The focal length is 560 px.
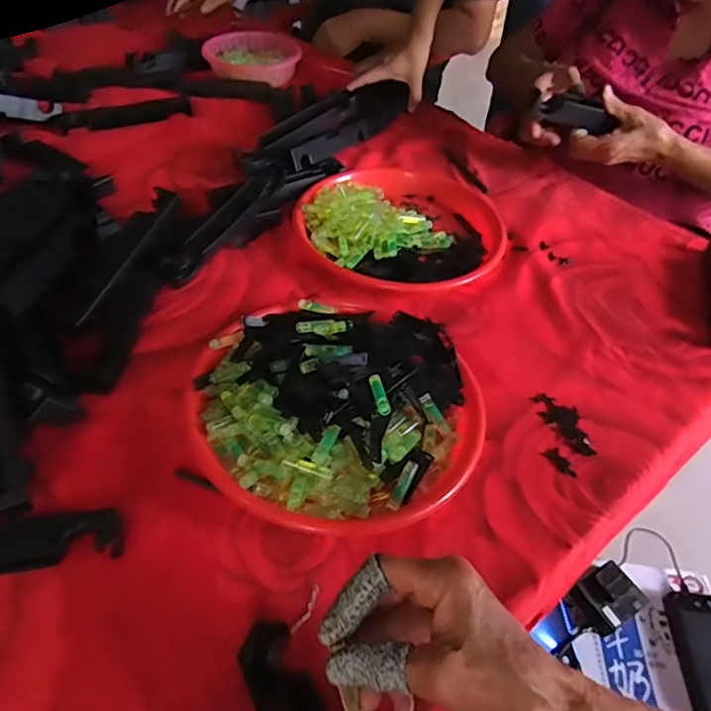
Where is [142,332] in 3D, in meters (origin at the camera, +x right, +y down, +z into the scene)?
(-0.218, -0.024, 0.570)

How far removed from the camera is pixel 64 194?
0.615m

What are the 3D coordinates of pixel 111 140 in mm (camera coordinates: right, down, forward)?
(-373, -329, 850)

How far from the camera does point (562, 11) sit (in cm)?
92.2

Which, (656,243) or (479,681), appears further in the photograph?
(656,243)

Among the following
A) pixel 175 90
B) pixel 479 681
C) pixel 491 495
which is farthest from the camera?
pixel 175 90

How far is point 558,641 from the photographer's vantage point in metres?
0.740

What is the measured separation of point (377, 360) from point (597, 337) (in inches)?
10.66

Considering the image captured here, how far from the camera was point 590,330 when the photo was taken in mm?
606

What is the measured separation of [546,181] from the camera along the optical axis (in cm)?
82.1

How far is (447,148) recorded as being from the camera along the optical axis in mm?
885

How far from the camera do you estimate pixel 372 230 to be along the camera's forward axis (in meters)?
0.667

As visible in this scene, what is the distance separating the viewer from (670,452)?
503 mm

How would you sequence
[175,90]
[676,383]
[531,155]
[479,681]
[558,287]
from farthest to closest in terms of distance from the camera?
[175,90] → [531,155] → [558,287] → [676,383] → [479,681]

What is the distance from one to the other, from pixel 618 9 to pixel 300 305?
753 mm

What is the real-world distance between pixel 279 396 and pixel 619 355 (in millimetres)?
362

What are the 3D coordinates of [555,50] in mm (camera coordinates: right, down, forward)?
(335, -511, 934)

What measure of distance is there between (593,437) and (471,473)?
130mm

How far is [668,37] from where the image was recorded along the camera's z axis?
81.0 cm

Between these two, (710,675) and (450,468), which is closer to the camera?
(450,468)

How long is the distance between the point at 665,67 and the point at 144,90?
83.7cm

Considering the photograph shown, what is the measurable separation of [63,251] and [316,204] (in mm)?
290

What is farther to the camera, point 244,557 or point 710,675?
point 710,675
